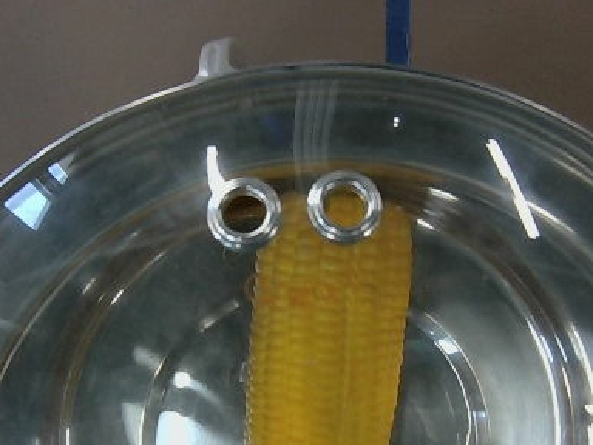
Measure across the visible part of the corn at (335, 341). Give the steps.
Actual size ≈ 4.9 cm
Edge pixels: (251, 335), (401, 347)
Apparent size = √((401 − 251)² + (347 − 335)²) = 150 px
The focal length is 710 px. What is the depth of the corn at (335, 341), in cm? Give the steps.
Distance from the camera = focal length × actual size / apparent size = 710 × 4.9 / 150 = 23.2 cm
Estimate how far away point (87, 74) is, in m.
0.30
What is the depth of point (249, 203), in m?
0.21
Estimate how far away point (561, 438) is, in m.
0.25
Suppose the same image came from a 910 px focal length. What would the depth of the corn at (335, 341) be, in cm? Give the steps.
Distance from the camera = focal length × actual size / apparent size = 910 × 4.9 / 150 = 29.7 cm
